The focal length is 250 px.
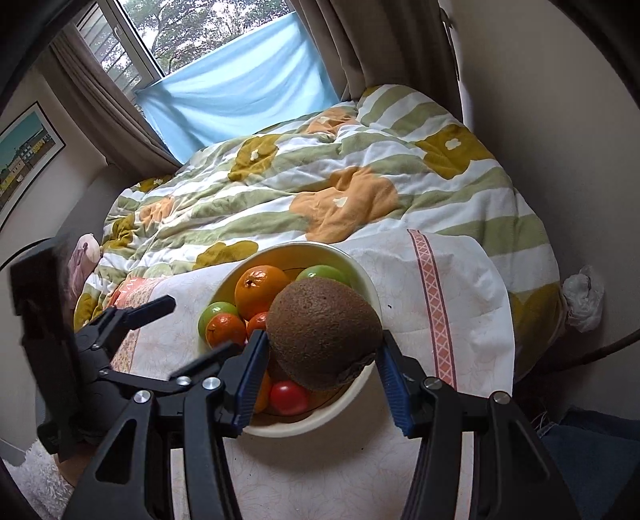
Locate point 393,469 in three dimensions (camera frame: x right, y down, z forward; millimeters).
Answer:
(59, 159, 147)

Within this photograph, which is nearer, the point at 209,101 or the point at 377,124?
the point at 377,124

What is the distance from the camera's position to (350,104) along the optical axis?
910mm

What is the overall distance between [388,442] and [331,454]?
0.050 metres

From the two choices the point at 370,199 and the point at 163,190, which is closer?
the point at 370,199

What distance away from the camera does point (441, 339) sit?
193 mm

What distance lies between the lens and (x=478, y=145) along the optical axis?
1.633 ft

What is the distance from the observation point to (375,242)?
0.922ft

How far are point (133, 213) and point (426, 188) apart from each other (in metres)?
1.330

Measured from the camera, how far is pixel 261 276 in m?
0.231

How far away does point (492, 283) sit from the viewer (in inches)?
7.20

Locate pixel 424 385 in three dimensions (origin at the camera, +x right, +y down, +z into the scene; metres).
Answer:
(0.036, 0.039, 0.074)

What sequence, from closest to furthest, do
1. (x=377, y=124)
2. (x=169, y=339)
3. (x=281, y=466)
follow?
1. (x=281, y=466)
2. (x=169, y=339)
3. (x=377, y=124)

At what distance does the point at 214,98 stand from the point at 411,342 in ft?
5.099

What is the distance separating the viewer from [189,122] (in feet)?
3.819

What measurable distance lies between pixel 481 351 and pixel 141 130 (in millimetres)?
1800

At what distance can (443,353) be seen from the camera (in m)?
0.186

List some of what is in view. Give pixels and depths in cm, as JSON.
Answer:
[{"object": "brown kiwi", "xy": [320, 327], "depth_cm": 9.9}]
